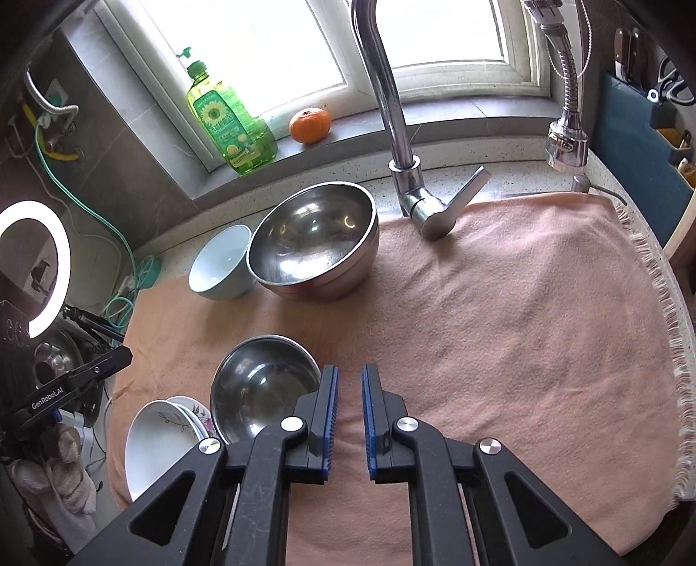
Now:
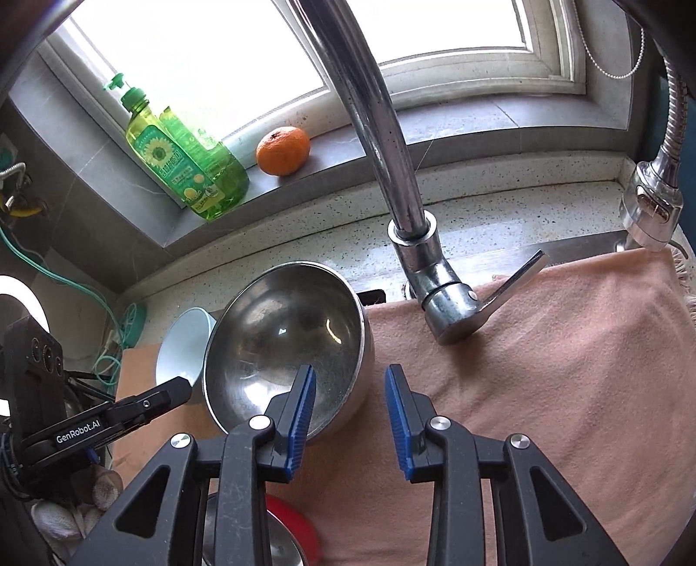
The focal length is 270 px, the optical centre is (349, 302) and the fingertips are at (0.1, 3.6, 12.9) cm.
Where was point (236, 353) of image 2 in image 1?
[276, 241]
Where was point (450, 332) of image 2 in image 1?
[429, 225]
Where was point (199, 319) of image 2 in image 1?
[236, 233]
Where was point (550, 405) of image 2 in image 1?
[508, 276]
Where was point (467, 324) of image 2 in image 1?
[439, 218]
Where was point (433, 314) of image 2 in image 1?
[418, 214]
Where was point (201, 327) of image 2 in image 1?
[237, 240]
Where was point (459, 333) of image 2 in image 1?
[436, 228]
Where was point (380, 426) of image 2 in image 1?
[381, 294]
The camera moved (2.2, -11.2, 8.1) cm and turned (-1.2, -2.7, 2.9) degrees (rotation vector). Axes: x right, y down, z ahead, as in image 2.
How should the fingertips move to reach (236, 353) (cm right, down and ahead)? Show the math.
In image 1: (276, 241)
Lens distortion: small
Without the rotation = (276, 241) rotated by (1.2, 2.7, -2.9) degrees = (286, 239)
Parallax in y = 239 - 353 = -114 px
Pixels from centre = 239 - 302 = -63 px
Depth = (focal length * move down - pixels from centre * move ahead) / parallax = (270 * (-11.2) - (-63) * 8.1) / (-114) = (-3024 - (-510.3)) / (-114) = -2513.7 / (-114) = 22.0 cm
Right of the camera ≈ -9.9 cm
Down from the camera ≈ 4.5 cm
From the fingertips = (right, down, depth) - fingertips = (-9.9, 4.5, 22.0) - (0.1, 3.6, 12.9) = (-10.0, 0.9, 9.1) cm
Would closing now pinch that exact spot? no
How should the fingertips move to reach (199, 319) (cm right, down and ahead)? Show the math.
In image 1: (236, 233)
Lens distortion: too large to triangulate
Depth by eye ≈ 26.5 cm
Right of the camera ≈ -16.7 cm
Down from the camera ≈ 1.9 cm
From the fingertips = (right, down, depth) - fingertips = (-16.7, 1.9, 26.5) - (0.1, 3.6, 12.9) = (-16.8, -1.7, 13.6) cm
Would closing now pinch that exact spot? no
